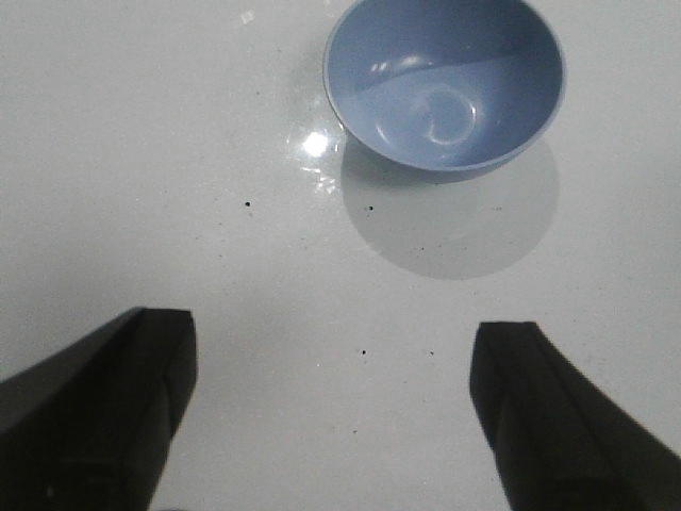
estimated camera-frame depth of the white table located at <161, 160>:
344 mm.
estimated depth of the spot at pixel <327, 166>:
336 mm.
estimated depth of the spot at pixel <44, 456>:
69 mm.
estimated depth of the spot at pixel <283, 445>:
280 mm.
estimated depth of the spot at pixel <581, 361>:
285 mm.
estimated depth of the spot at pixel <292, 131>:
346 mm.
